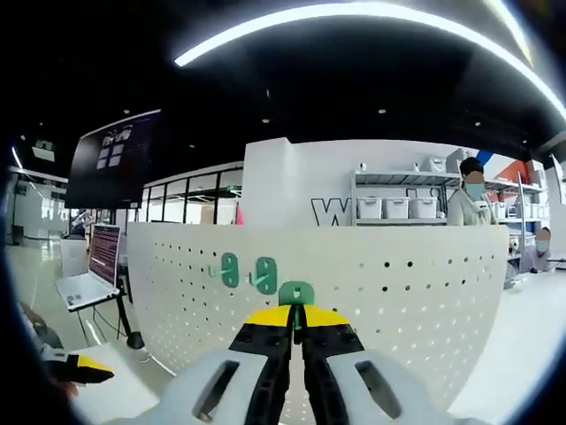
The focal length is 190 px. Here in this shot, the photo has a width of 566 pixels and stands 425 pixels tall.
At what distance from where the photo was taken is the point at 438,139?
85.01 inches

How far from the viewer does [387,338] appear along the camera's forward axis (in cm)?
15.8

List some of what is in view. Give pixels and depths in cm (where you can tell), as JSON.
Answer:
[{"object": "mounted hooks", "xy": [230, 268], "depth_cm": 21.7}, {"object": "person", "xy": [469, 194]}, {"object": "wall screen", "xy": [116, 160]}, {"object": "plate", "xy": [399, 283], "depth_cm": 16.2}, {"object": "laptop", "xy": [104, 256]}]

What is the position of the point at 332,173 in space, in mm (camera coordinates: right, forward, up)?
(596, 2667, 640)

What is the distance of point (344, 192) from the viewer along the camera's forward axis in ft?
8.48

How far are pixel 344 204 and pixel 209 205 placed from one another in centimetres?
296.7

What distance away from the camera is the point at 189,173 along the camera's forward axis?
412.8cm

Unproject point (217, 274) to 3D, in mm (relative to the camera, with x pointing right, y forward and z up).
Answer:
(-97, 224, -74)

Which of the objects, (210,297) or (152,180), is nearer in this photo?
(210,297)

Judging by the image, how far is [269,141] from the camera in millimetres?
2820

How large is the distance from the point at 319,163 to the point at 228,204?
6.843ft

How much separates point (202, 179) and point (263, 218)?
234.4cm

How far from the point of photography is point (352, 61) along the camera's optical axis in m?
1.42

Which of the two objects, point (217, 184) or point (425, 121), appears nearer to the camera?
point (425, 121)

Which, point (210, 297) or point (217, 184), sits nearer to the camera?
point (210, 297)

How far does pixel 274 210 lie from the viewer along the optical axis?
8.648 ft

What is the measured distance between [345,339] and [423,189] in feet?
9.75

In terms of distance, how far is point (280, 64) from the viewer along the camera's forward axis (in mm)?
1563
